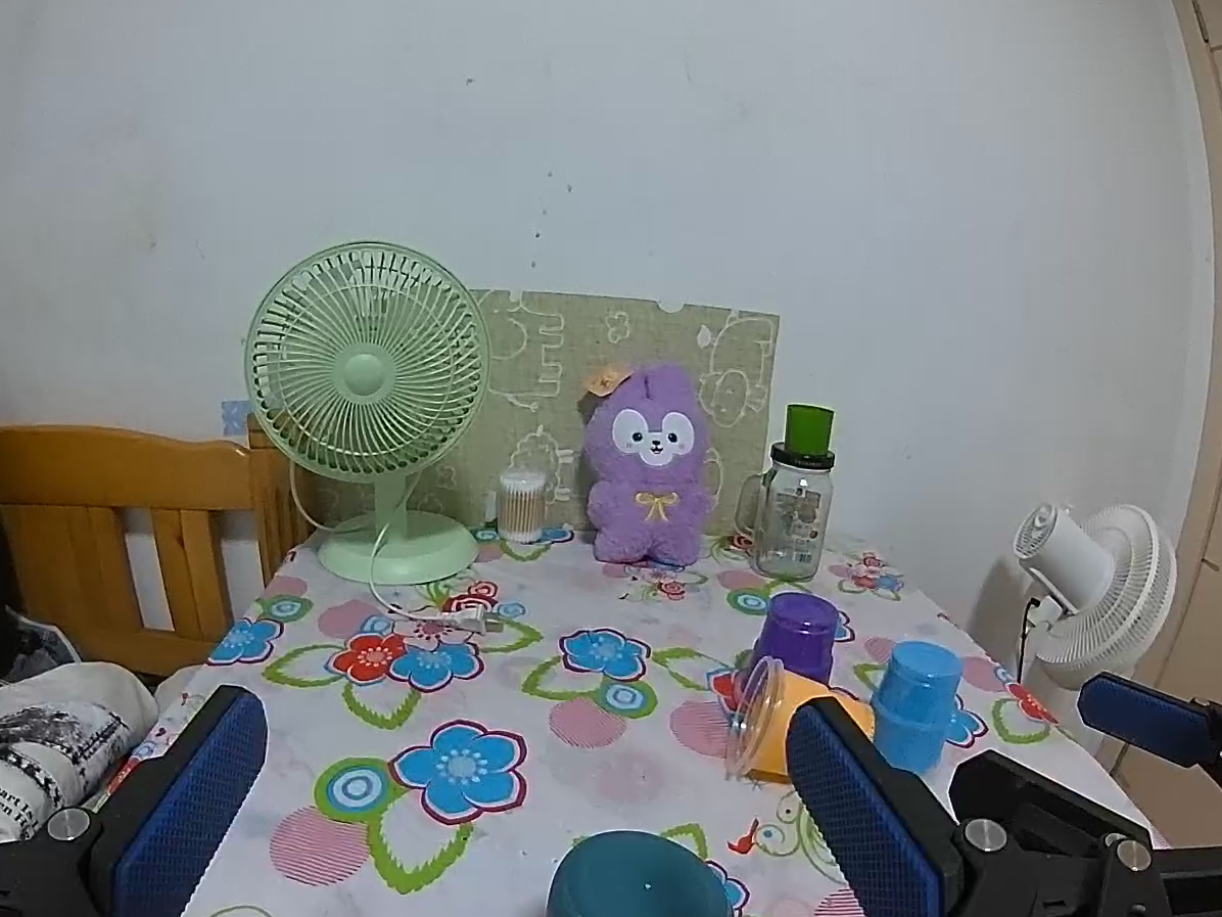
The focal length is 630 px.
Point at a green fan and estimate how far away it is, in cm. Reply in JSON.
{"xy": [365, 353], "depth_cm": 50.2}
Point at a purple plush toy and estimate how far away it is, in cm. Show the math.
Location: (649, 431)
Edge pixels: (643, 368), (652, 558)
Apparent size = √((652 − 643)² + (558 − 368)²) = 190 px
Real size ≈ 21.7 cm
Distance from the camera = focal length × real size / apparent size = 630 × 21.7 / 190 = 72.0 cm
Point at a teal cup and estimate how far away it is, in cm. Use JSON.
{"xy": [638, 916], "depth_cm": 16.0}
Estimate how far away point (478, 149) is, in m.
0.64
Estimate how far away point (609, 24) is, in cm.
58.3
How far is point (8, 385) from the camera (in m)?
0.70
